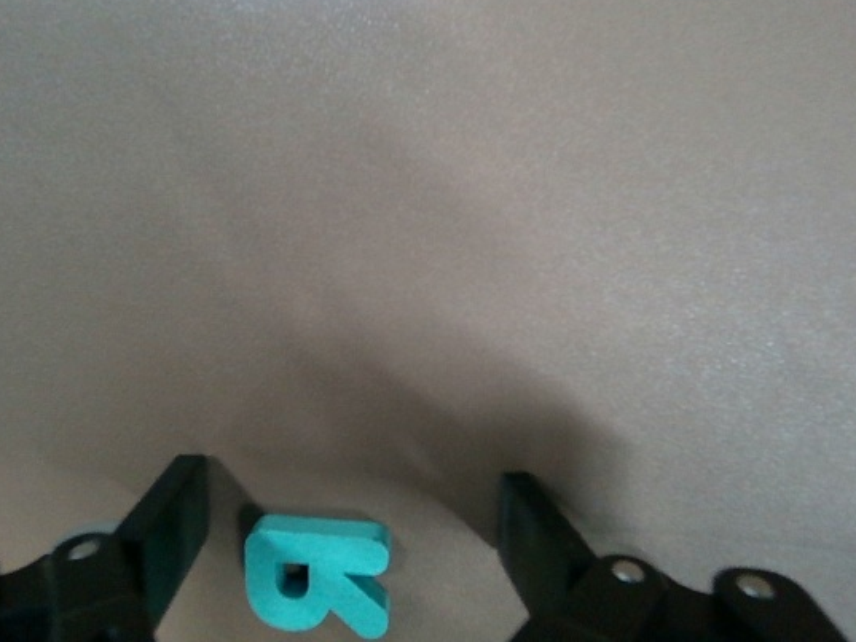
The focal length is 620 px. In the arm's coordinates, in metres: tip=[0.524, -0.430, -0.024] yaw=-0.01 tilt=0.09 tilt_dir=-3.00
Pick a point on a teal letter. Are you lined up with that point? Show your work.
Teal letter: pixel (310, 566)
Going straight down, the gripper lands at: (355, 499)
Offset right in the picture ≈ -0.008 m
Offset up in the picture ≈ -0.006 m
Picture right, in the arm's axes = (cos(yaw), sin(yaw)) = (cos(-0.01), sin(-0.01)) = (1.000, -0.010)
Picture up, in the arm's axes = (-sin(yaw), cos(yaw)) = (0.010, 1.000)
Move = offset right × picture right + offset up × picture up = -0.008 × (1.000, -0.010) + (-0.006) × (0.010, 1.000) = (-0.008, -0.006) m
Goal = tip + move = (0.524, -0.430) + (-0.008, -0.006) = (0.516, -0.436) m
Distance to move = √((-0.008)² + (-0.006)²) = 0.010 m
Lined up (within 0.02 m)? 0.010 < 0.02, so yes
